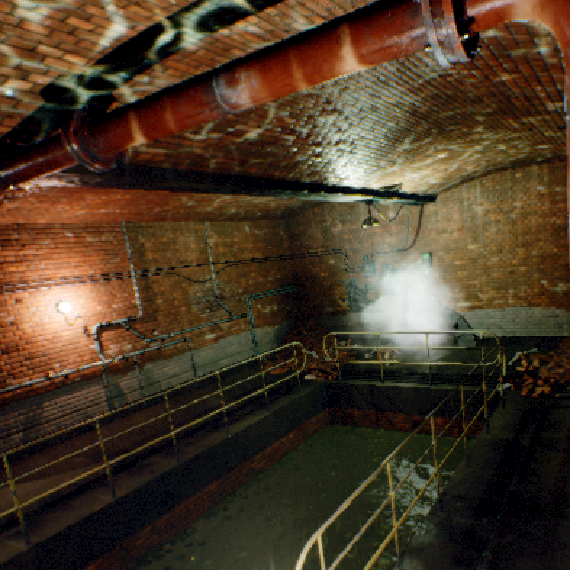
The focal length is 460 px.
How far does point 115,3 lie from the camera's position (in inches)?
109

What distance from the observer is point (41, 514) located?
7.23 metres

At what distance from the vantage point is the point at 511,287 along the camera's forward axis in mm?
11005

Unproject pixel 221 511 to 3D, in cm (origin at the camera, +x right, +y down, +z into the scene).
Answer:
(-122, 449, 895)

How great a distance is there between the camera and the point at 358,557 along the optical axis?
1138cm

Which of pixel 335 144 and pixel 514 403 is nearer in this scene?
pixel 335 144

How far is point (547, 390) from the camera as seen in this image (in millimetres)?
8698

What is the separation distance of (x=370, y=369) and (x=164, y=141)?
29.6ft

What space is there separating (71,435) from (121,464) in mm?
1402

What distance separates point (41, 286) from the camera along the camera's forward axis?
9179 millimetres

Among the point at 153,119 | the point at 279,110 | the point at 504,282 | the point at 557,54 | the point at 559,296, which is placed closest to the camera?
the point at 153,119

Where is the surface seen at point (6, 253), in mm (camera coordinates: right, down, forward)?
(-4658, -457, 8816)

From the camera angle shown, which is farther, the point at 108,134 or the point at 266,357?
the point at 266,357

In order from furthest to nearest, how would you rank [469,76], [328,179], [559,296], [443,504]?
[559,296], [328,179], [443,504], [469,76]

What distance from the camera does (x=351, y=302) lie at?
13.9 meters

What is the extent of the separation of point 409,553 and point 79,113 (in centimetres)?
498

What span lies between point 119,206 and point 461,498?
7.91 metres

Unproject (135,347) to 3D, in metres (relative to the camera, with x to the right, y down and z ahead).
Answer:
(-3.15, 1.42, 10.51)

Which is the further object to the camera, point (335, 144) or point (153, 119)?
point (335, 144)

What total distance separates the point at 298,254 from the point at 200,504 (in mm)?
8263

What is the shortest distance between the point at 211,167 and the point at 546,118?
13.5 feet

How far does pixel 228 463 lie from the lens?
9.13 m

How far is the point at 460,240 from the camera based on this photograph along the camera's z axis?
11.7 m
